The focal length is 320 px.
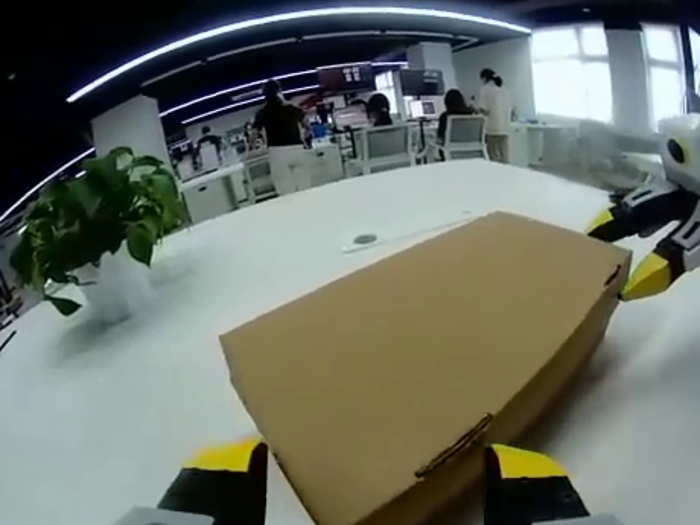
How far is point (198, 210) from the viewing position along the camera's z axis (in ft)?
9.422

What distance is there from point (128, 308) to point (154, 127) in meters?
5.759

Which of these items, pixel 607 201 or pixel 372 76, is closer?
pixel 607 201

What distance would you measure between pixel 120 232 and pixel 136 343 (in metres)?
0.173

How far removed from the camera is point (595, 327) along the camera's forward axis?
0.169 metres

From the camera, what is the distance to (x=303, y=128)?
106.21 inches

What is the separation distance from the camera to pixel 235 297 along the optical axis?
455mm

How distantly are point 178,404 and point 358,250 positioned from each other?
350 mm

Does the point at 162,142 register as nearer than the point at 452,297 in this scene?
No

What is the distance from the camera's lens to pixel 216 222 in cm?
92.8

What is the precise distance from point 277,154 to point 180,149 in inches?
155.97

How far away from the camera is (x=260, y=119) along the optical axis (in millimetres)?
2516

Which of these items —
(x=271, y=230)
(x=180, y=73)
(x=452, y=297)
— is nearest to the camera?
(x=452, y=297)

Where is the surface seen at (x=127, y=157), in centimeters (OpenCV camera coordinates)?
(-37.4, -18.6, 42.2)

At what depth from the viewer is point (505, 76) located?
4.302 meters

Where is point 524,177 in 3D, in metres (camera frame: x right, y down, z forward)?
(0.511, -0.269, 0.835)

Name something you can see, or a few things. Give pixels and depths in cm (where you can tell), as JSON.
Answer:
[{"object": "round white table", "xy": [73, 405]}, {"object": "flat brown cardboard shoe box", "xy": [431, 352], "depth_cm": 14.2}]

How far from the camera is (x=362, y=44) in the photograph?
491.2 centimetres
